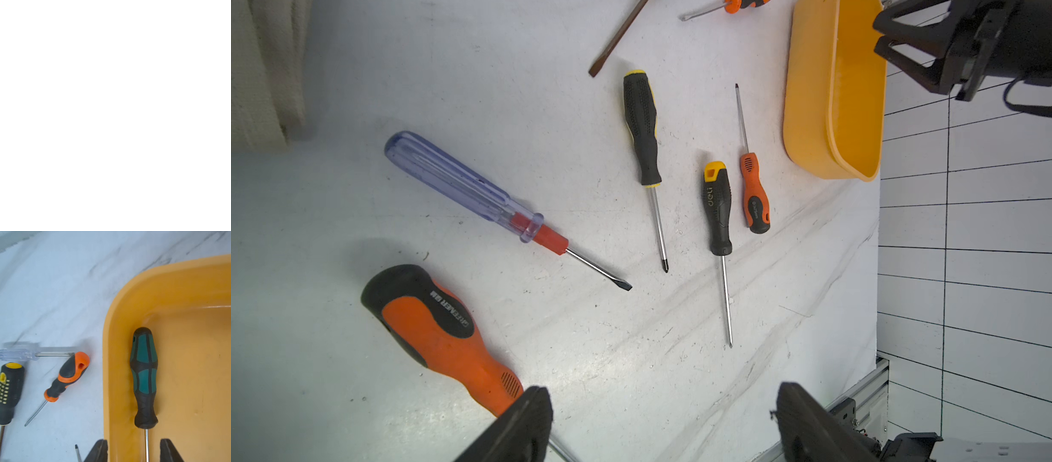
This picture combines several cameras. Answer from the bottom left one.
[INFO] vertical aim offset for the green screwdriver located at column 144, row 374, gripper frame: Up: 0.6 cm.
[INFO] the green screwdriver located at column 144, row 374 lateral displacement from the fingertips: Right: 0.9 cm.
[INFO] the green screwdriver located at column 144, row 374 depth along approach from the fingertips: 7.1 cm.
